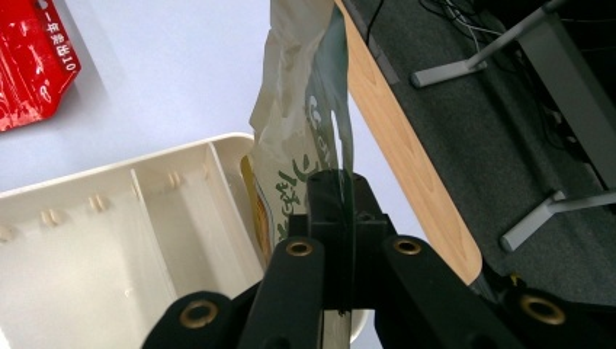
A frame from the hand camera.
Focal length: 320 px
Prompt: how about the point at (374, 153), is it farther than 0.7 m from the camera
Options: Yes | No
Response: No

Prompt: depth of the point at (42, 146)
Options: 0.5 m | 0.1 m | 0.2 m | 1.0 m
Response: 0.2 m

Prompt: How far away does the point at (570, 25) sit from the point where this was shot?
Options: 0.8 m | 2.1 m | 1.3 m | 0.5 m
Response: 1.3 m

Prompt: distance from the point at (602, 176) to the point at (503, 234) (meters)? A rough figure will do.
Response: 0.5 m

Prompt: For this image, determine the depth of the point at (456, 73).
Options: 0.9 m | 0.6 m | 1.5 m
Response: 1.5 m

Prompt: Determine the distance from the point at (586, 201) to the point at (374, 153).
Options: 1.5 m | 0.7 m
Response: 1.5 m

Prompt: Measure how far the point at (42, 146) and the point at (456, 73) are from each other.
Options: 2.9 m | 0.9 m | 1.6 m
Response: 1.6 m

